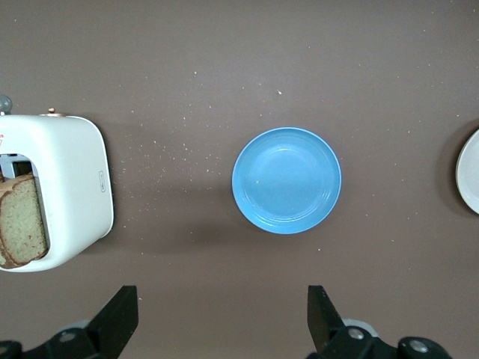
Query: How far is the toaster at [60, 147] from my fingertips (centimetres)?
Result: 36.0
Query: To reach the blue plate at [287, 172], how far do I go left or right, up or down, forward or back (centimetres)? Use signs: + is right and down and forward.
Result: (9.4, -4.8, 38.3)
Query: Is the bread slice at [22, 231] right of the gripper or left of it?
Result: left
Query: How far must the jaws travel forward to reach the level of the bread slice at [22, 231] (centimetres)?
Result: 19.8
